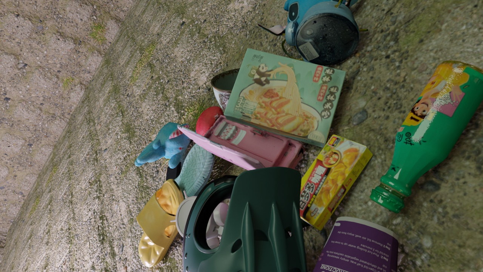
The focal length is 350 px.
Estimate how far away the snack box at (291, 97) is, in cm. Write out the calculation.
Endpoints: (235, 80), (335, 110)
Real span: about 19.6 cm
Apparent span = sqrt((335 - 235)^2 + (110 - 80)^2) = 104 px
Depth = focal length * real span / apparent span = 350 * 19.6 / 104 = 66.0 cm
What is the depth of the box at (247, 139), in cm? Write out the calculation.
Endpoints: (177, 126), (295, 166)
Real span: about 24.7 cm
Apparent span = sqrt((295 - 177)^2 + (166 - 126)^2) = 125 px
Depth = focal length * real span / apparent span = 350 * 24.7 / 125 = 69.2 cm
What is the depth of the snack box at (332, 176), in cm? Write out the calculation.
Endpoints: (356, 142), (302, 220)
Real span: about 15.5 cm
Apparent span = sqrt((356 - 302)^2 + (220 - 142)^2) = 95 px
Depth = focal length * real span / apparent span = 350 * 15.5 / 95 = 57.1 cm
